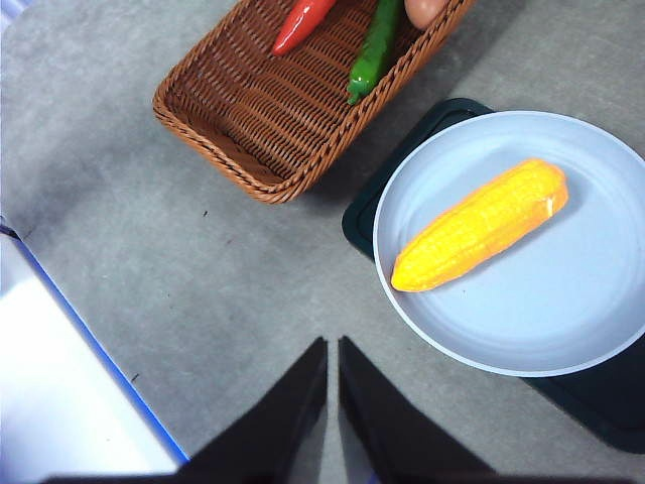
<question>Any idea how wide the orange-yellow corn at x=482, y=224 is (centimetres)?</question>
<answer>I'd put it at 4.3 centimetres.</answer>
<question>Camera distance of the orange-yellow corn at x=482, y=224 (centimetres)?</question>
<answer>30.5 centimetres.</answer>
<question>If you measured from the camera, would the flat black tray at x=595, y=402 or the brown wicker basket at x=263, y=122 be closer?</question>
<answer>The flat black tray, I think.</answer>
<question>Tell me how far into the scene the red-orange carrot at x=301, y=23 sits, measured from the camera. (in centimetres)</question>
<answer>43.9 centimetres.</answer>
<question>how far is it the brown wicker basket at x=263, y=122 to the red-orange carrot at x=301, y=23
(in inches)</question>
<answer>approx 4.0 inches</answer>
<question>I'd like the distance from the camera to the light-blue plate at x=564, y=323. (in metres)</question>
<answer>Depth: 0.309 metres.</answer>
